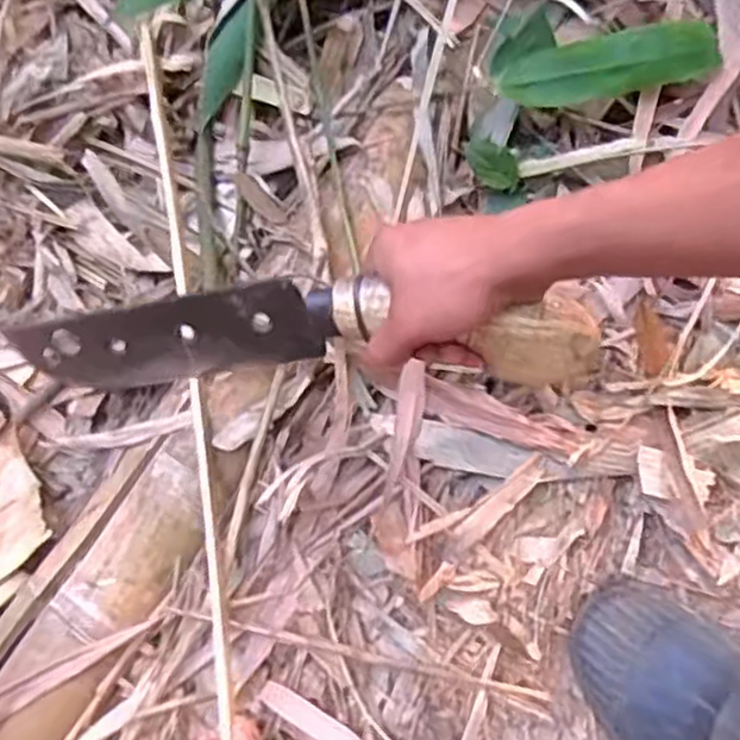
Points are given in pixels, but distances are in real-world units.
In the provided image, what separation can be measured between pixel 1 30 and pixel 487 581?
597 mm

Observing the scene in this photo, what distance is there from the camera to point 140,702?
1.717 feet

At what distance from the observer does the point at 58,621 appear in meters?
0.54

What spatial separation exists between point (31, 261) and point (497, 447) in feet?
1.35

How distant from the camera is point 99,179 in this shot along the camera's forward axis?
608 millimetres

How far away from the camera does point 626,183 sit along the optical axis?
381mm

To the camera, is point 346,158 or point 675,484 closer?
point 675,484

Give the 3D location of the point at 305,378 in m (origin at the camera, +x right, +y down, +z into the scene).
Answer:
(-0.045, 0.006, 0.573)

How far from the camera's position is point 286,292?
1.645 feet

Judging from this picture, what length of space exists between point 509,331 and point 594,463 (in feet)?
0.44

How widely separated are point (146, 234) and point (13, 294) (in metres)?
0.13

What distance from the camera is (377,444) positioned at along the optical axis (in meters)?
0.56

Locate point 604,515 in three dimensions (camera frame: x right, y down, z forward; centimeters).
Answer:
(16.1, 10.0, 55.9)

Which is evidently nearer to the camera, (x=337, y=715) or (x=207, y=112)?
(x=337, y=715)

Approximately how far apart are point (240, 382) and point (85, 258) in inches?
7.44

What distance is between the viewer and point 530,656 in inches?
21.08

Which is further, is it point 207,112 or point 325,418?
point 207,112

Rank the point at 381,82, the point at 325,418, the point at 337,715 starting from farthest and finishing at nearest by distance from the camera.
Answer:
the point at 381,82 → the point at 325,418 → the point at 337,715

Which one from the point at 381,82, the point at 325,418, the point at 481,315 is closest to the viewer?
the point at 481,315

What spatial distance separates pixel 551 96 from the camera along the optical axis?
1.895 ft

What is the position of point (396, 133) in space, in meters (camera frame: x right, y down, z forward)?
(0.020, -0.177, 0.619)

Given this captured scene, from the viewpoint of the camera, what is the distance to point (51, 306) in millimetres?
662

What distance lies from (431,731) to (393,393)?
0.22m
